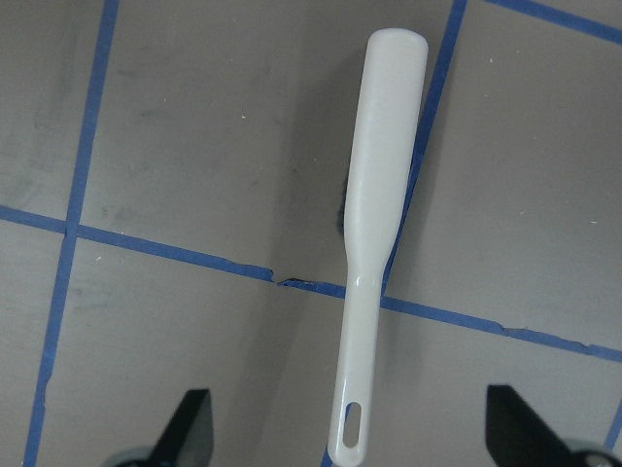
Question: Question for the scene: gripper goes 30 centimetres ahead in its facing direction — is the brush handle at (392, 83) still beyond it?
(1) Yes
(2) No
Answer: 2

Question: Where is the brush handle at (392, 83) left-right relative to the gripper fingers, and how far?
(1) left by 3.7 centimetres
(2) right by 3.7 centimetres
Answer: 2

